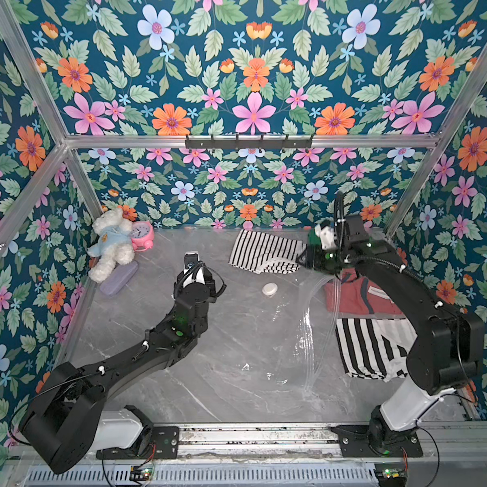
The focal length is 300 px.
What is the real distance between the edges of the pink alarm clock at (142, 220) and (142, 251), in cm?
13.7
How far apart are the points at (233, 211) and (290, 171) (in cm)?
27.4
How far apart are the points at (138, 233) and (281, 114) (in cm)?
68.3
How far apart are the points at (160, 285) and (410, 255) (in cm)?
94.9
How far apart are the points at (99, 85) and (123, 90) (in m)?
0.066
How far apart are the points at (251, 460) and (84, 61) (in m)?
1.106
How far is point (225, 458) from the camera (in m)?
0.732
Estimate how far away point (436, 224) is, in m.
0.999
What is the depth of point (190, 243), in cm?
118.5
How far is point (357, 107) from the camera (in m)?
0.883
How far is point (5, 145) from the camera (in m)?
0.738
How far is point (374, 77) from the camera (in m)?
0.815
